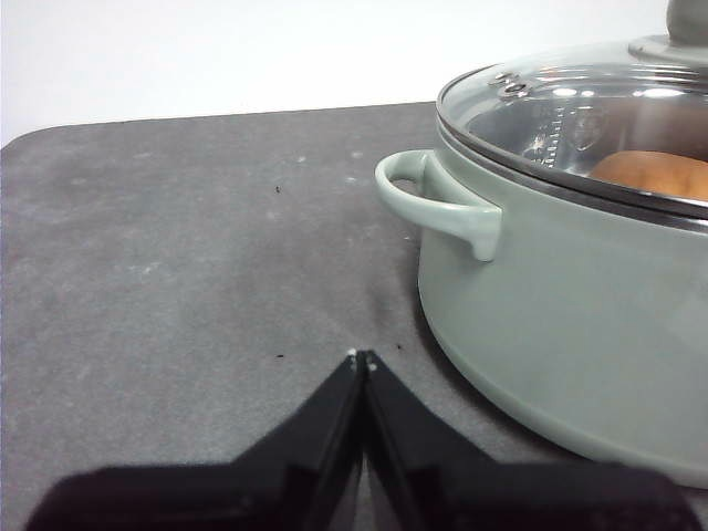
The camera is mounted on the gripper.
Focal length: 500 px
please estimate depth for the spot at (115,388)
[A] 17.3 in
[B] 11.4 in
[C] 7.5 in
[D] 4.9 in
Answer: B
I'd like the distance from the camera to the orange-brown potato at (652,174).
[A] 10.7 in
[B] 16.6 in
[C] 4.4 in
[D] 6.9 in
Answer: A
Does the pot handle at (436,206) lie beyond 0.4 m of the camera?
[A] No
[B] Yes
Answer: A
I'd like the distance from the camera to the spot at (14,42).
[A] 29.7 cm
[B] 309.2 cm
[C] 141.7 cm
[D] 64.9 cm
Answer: D
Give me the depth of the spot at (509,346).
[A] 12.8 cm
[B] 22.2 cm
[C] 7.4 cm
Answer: B
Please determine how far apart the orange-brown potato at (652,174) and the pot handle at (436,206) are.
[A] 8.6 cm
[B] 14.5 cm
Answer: B
